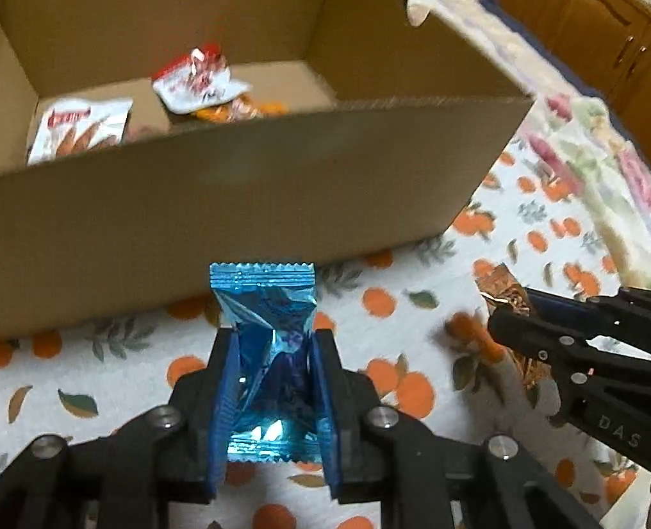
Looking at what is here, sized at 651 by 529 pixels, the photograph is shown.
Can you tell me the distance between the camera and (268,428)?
0.11m

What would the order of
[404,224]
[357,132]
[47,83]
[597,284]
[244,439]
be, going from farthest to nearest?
[597,284]
[47,83]
[404,224]
[357,132]
[244,439]

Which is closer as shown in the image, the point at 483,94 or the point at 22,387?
the point at 22,387

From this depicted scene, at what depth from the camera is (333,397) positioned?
0.297 ft

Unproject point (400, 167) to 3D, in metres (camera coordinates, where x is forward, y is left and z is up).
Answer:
(0.172, -0.035, 0.043)

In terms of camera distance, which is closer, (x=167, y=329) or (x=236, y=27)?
(x=167, y=329)

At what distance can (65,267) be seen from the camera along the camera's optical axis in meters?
0.13

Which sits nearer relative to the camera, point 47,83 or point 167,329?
point 167,329

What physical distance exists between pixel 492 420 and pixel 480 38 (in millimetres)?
660

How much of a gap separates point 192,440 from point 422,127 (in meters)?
0.14

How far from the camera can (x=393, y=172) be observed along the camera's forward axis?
0.17m

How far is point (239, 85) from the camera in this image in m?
0.29

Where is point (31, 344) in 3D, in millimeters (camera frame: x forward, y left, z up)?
(169, 159, -47)

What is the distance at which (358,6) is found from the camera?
27.3 centimetres

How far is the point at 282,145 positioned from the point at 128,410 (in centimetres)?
14.6

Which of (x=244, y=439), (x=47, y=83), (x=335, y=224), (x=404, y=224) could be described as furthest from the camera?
(x=47, y=83)

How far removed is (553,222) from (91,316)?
1.211 feet

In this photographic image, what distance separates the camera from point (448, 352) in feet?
0.75

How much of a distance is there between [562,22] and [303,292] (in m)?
1.52

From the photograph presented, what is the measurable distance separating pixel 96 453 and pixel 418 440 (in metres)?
0.07

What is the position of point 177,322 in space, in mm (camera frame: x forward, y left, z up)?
(200, 79, -32)

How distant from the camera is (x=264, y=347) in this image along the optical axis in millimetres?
121

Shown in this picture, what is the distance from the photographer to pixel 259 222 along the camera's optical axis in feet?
0.54
